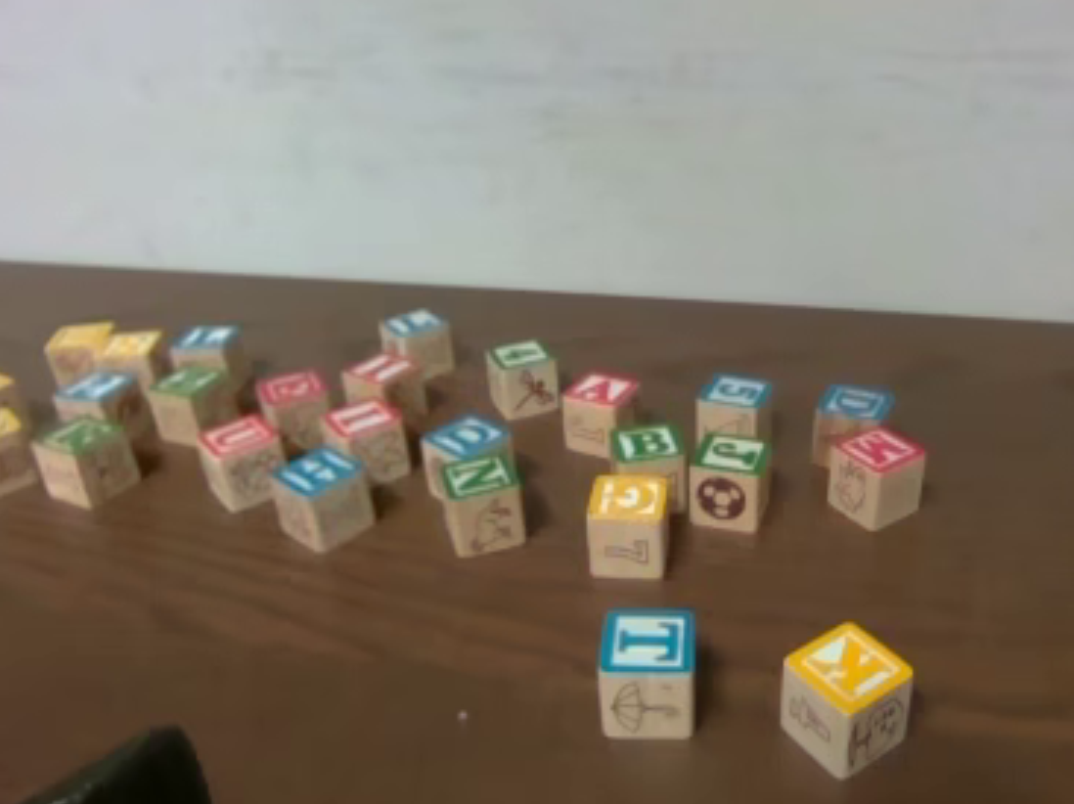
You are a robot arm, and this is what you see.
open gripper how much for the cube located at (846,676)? 1.7 inches
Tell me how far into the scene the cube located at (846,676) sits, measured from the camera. 11.7 inches
